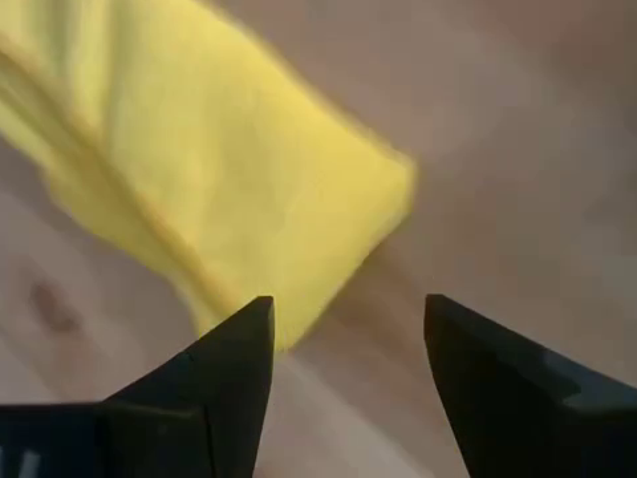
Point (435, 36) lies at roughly 15 cm from the camera.
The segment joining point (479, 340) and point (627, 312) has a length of 9 cm.
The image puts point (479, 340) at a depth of 8 cm.
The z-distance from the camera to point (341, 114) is 16 cm.
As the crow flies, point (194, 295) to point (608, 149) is 16 cm.
